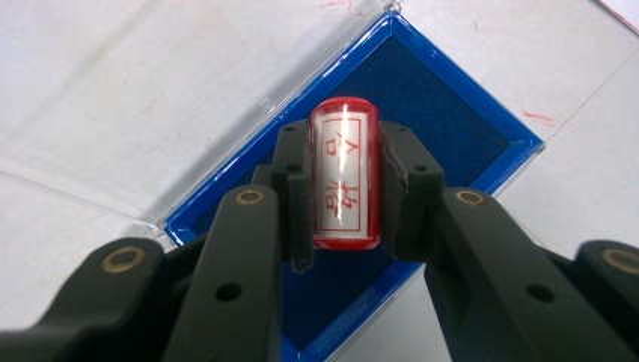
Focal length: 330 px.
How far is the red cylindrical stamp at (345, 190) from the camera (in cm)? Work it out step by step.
Actual size ≈ 4.8 cm
Opposite edges: (345, 97), (345, 249)
Size in pixels = 249 − 97 = 152 px
Depth = focal length × actual size ÷ size in pixels = 330 × 4.8 ÷ 152 = 10.4 cm
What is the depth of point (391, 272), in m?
0.125
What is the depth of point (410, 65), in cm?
13.6
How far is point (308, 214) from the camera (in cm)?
8.6
